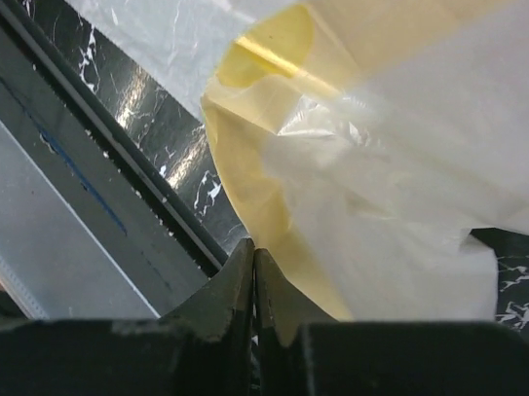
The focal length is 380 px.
**I want to know the distance between the gripper fingertips and the creased whitish sheet located at x=175, y=18. Answer in mm. A rough figure will do.**
188

